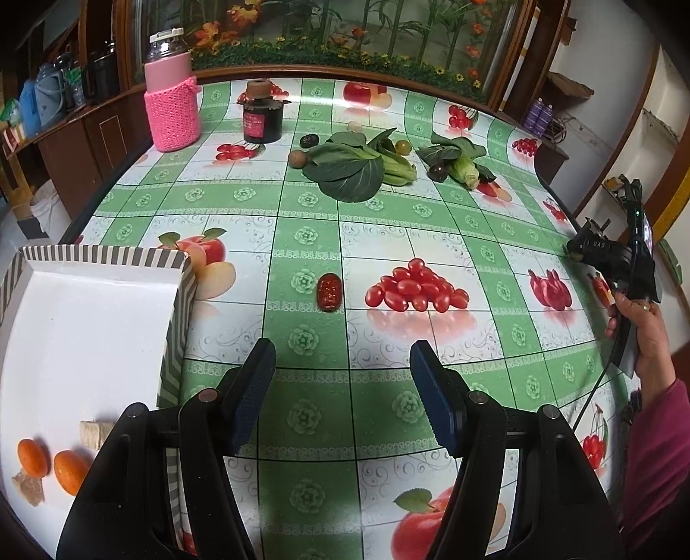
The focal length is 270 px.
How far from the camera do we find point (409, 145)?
0.356 metres

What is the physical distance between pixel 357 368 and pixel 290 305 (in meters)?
0.066

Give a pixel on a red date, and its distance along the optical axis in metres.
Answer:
(329, 292), 0.186 metres

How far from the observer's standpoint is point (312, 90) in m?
0.390

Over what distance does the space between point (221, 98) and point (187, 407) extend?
52.5cm

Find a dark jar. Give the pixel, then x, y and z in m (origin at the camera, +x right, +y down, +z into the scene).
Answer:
(261,116), at (-0.106, -0.220, 0.292)

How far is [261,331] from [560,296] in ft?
1.116

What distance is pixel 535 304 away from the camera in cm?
23.5

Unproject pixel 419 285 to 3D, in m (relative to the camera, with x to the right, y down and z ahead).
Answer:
(0.066, 0.003, 0.221)

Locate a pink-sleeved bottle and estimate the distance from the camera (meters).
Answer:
(170,94), 0.225 meters

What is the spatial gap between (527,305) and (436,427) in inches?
8.92

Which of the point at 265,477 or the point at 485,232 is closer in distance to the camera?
the point at 265,477

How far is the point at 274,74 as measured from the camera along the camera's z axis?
773 millimetres

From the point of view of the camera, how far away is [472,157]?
1.158ft

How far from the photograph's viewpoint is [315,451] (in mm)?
134

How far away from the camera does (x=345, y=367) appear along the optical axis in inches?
6.71

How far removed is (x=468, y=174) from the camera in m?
0.325

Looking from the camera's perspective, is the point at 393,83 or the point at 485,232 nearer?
the point at 485,232

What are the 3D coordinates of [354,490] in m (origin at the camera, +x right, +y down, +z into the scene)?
(0.007, 0.124, 0.121)

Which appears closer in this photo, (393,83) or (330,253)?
(330,253)
